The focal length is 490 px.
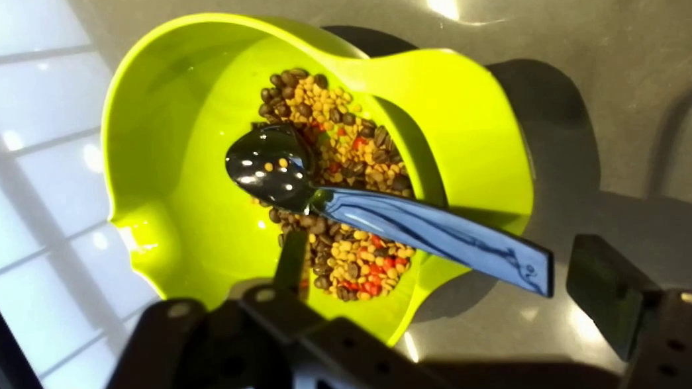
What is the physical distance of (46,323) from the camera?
59.7 centimetres

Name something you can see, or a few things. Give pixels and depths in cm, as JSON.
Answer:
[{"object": "black spoon", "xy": [432, 229], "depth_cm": 17.6}]

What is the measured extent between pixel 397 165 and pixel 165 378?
18.7cm

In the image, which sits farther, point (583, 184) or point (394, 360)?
point (583, 184)

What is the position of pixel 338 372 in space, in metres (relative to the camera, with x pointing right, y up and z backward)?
(-0.001, -0.031, -0.083)

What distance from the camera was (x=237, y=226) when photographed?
33.1cm

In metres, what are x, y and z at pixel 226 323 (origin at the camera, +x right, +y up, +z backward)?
(-0.027, -0.030, -0.111)

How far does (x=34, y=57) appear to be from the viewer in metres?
0.413

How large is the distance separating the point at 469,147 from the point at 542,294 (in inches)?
2.25

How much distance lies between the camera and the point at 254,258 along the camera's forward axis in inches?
12.89

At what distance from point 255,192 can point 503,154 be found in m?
0.162

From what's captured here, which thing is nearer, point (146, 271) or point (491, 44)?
point (491, 44)

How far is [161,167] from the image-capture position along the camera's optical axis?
30.5cm

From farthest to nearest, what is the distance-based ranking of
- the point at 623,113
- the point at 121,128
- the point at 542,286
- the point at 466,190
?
the point at 121,128 > the point at 623,113 > the point at 466,190 > the point at 542,286

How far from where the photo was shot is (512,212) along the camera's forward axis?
0.180m

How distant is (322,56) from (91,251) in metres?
0.407

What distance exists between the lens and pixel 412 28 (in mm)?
250

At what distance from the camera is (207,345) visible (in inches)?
4.21
